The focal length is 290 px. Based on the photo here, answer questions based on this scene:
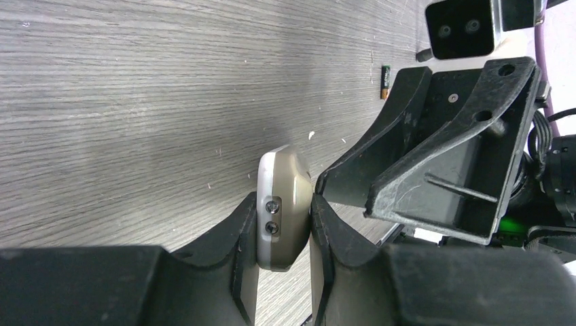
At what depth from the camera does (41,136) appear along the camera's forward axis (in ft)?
0.38

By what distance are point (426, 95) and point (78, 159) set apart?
19.8 cm

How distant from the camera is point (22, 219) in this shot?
0.11 m

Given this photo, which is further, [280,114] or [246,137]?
[280,114]

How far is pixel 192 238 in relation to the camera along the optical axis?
0.587ft

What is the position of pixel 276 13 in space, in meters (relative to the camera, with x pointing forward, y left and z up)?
(0.213, 0.009, 0.109)

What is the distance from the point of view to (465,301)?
0.03m

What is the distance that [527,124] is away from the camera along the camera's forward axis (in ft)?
0.51

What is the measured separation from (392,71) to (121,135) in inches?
14.70

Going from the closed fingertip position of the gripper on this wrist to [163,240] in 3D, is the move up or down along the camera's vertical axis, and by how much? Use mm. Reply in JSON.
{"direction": "down", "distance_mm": 25}

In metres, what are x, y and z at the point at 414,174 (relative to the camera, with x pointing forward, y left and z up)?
(0.132, -0.057, -0.005)

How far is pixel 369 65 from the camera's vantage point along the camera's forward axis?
1.142ft

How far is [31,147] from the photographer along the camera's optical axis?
0.373 ft

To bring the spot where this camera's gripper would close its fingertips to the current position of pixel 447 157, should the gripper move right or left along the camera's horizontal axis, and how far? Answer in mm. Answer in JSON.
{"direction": "right", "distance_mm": 82}

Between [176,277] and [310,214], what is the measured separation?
82 millimetres

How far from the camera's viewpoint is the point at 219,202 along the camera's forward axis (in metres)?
0.19

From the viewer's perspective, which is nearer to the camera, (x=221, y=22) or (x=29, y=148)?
(x=29, y=148)

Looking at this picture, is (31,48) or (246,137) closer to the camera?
(31,48)

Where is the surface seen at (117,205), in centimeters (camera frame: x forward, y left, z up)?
(14.2, 8.3, -2.0)

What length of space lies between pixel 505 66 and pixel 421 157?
0.259 ft

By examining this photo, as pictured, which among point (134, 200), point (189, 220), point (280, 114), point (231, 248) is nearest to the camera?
point (231, 248)

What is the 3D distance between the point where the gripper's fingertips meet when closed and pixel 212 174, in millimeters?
59

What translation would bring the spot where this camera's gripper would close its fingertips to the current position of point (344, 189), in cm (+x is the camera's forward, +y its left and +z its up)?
(0.8, -3.3, 0.5)

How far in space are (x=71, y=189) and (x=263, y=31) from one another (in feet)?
0.50

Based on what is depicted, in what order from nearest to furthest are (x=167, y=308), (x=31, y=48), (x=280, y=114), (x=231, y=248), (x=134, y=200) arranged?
(x=167, y=308) → (x=231, y=248) → (x=31, y=48) → (x=134, y=200) → (x=280, y=114)

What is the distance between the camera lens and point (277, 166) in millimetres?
112

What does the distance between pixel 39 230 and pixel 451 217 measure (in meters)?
0.19
